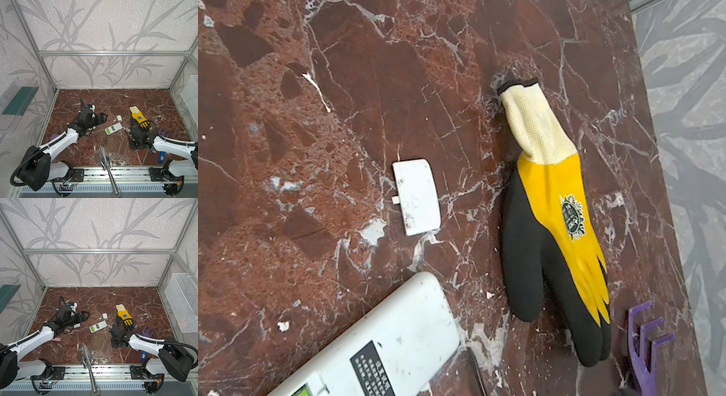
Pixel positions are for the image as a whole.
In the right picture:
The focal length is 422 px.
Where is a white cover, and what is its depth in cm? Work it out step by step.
Location: (416, 196)
Endpoints: (410, 160), (421, 233)
Size in pixels = sqrt((421 - 410)**2 + (233 - 160)**2) = 74 px
True size ~ 4.9 cm
Distance from the camera = focal length * true size / size in pixels = 422 * 4.9 / 74 = 27.9 cm
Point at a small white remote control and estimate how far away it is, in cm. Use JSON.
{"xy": [360, 387], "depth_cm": 22.5}
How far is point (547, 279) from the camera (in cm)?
36.9
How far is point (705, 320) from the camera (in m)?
0.640
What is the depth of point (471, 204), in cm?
34.3
